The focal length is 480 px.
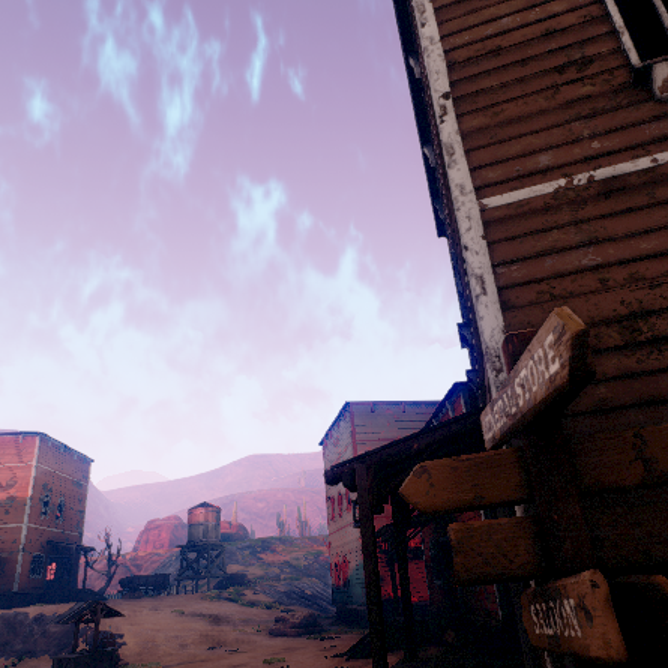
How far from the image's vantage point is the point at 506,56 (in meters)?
4.73

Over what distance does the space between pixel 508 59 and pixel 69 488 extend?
41.3 m

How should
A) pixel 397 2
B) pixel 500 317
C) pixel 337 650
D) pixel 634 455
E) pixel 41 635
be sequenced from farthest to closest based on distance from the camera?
pixel 41 635 > pixel 337 650 > pixel 397 2 > pixel 500 317 > pixel 634 455

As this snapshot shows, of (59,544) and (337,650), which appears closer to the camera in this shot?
(337,650)

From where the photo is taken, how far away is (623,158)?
3877 mm

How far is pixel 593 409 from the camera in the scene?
10.2 feet

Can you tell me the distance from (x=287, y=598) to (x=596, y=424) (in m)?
37.9

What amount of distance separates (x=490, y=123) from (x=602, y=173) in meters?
1.10

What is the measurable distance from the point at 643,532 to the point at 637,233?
2414 millimetres

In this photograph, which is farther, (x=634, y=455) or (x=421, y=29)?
(x=421, y=29)

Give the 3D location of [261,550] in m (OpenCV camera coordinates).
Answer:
(-7.80, 23.86, 50.53)

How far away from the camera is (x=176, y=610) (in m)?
27.2

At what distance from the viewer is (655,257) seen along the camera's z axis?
3.45 m

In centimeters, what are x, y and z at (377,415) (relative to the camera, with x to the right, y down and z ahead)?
(243, 453, 2563)

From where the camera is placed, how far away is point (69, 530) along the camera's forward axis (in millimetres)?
35961

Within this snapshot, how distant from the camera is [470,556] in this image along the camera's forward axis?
2.05 meters

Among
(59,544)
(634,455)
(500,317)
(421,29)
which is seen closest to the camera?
(634,455)

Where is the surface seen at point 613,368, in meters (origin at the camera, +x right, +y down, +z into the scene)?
(1.92, 0.25, 3.18)

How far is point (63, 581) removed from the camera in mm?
34251

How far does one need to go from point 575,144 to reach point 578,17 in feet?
4.77

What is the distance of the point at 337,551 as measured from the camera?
27185 mm

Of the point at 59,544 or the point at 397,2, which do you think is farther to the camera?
the point at 59,544

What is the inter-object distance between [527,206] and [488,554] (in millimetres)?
2906
